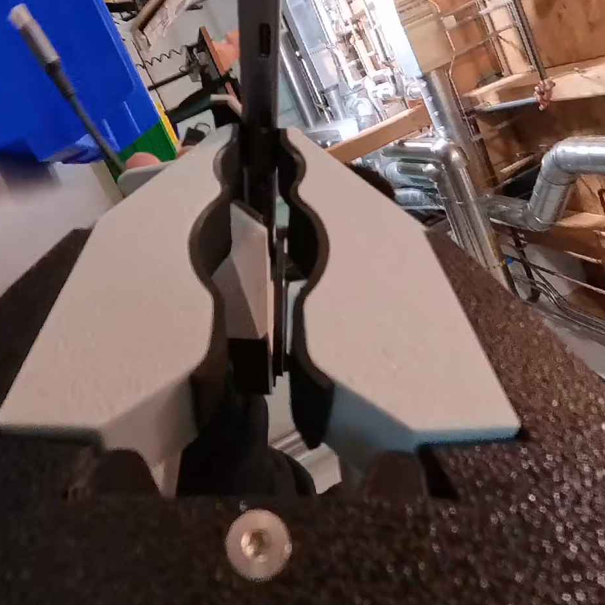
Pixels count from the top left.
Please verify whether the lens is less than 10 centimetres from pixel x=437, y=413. Yes
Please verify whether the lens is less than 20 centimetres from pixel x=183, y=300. Yes
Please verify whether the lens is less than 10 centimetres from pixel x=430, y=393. Yes
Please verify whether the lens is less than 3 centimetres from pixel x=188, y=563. No
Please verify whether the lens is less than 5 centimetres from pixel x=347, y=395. No
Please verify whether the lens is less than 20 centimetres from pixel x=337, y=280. Yes
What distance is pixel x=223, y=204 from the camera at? Approximately 10.1 centimetres
